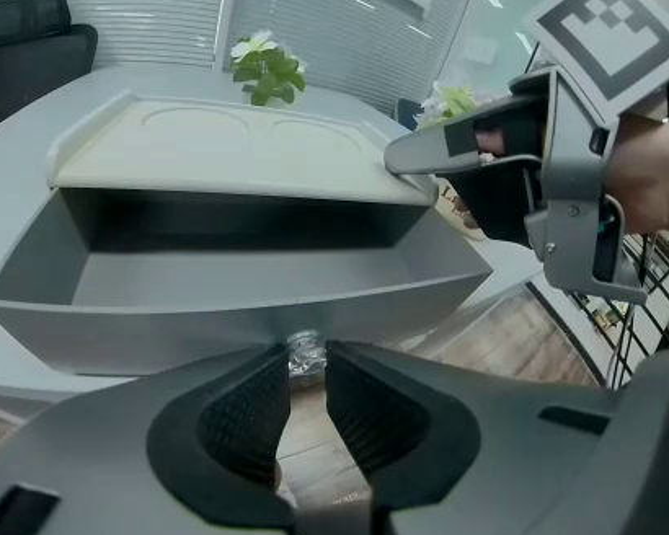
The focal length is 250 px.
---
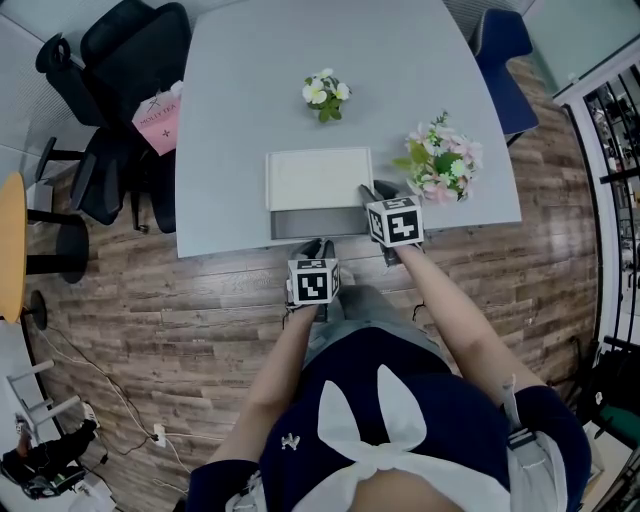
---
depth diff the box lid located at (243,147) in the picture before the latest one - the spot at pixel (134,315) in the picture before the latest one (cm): 6.5
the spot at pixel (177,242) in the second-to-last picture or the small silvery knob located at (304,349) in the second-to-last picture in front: small silvery knob located at (304,349) in the second-to-last picture
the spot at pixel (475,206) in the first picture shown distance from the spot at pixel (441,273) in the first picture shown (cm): 6.0
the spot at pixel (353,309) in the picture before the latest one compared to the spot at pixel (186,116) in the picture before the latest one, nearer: spot at pixel (353,309) in the picture before the latest one
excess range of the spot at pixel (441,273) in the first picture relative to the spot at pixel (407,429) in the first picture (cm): 10.3
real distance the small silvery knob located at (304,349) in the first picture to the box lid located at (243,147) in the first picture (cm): 12.8
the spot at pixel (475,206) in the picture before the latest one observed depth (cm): 17.4
